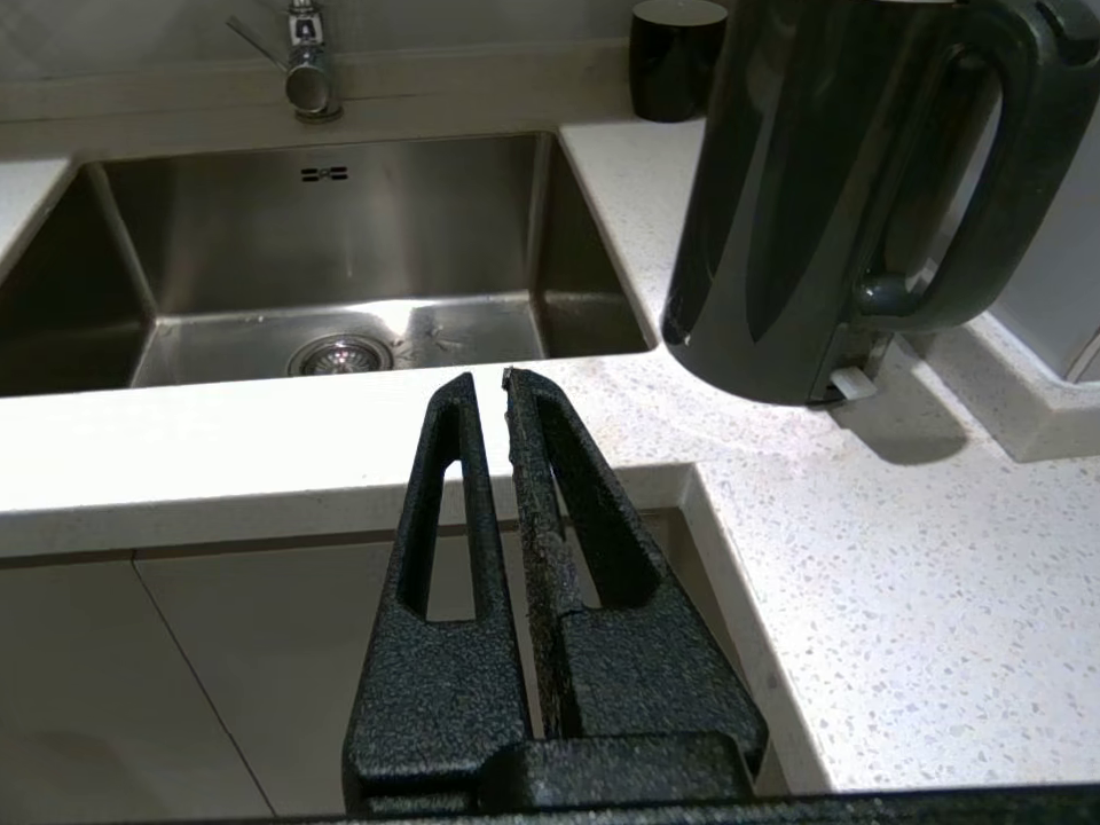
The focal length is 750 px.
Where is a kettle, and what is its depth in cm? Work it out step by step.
Position in the image: (855, 89)
Edge pixels: (701, 154), (1038, 226)
Apparent span = sqrt((1038 - 701)^2 + (226 - 154)^2) = 345 px
True span: about 15.6 cm
Depth = focal length * true span / apparent span = 750 * 15.6 / 345 = 33.9 cm
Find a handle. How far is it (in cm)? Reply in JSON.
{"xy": [1038, 38], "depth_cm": 26.8}
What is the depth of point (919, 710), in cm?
30.8
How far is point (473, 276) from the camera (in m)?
0.848
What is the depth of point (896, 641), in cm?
33.1
